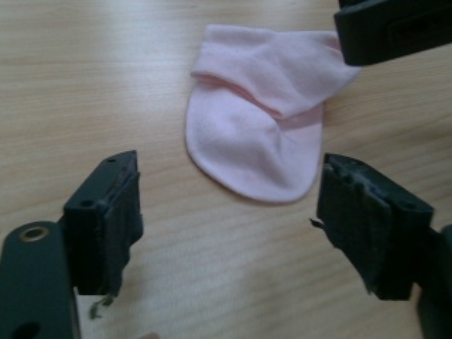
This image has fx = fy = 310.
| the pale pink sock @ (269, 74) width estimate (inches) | 3.0 |
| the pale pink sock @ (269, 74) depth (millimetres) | 168 |
